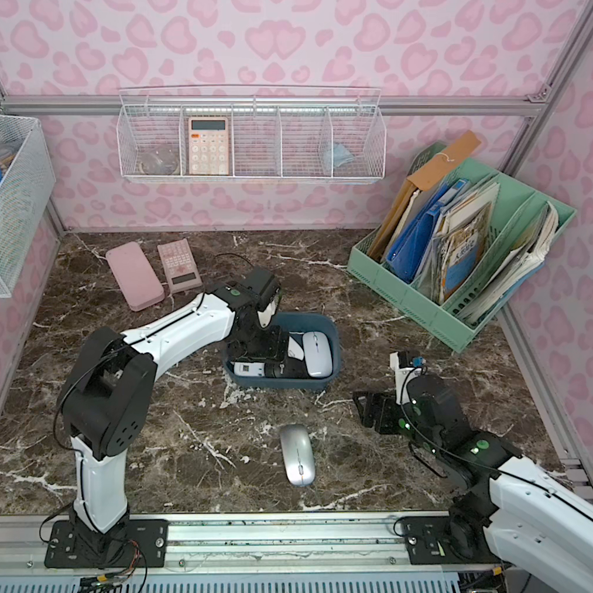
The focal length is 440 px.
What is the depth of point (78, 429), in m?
0.515
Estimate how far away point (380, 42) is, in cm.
89.3
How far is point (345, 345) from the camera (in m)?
0.999
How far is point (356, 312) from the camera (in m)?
1.054
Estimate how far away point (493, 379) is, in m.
0.939
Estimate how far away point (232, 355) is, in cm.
83.1
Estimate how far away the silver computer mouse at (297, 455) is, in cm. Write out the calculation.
Real span ≈ 11.7 cm
Opposite edges: (293, 423), (301, 487)
Span in pixels = √((301 − 293)² + (487 − 423)²) = 64 px
Depth = focal length × real span / span in pixels = 440 × 11.7 / 64 = 80.4 cm
